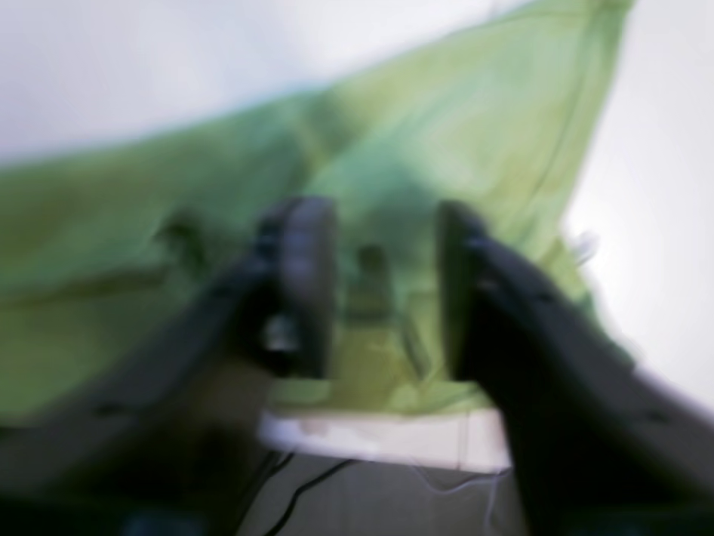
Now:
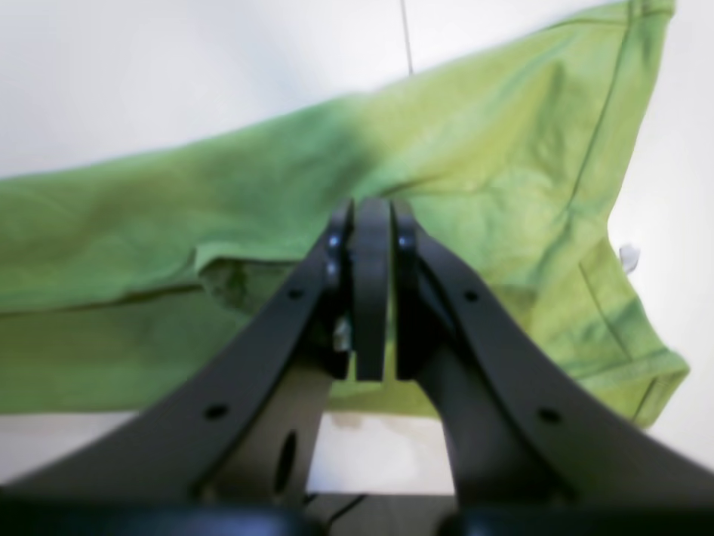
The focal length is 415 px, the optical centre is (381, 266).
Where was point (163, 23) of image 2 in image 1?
out of view
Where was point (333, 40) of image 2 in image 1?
out of view
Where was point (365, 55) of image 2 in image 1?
out of view
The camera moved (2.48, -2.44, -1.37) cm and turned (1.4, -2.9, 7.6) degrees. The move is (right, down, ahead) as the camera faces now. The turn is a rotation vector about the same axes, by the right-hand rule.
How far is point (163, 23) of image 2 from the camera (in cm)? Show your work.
Match in image 1: out of view, so can't triangulate
Depth by eye ≈ 21.9 cm
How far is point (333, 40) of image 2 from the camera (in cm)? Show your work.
Match in image 1: out of view, so can't triangulate
Depth by eye ≈ 20.5 cm
